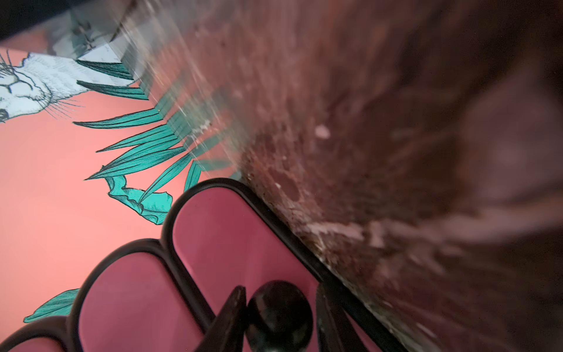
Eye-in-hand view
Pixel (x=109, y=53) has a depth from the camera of 30cm.
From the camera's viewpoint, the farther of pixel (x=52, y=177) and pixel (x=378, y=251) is pixel (x=52, y=177).
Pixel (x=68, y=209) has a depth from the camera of 41cm.
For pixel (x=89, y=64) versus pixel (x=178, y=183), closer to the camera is pixel (x=89, y=64).
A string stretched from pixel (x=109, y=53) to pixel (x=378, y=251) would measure 43cm.
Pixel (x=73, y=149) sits 35cm from the camera.
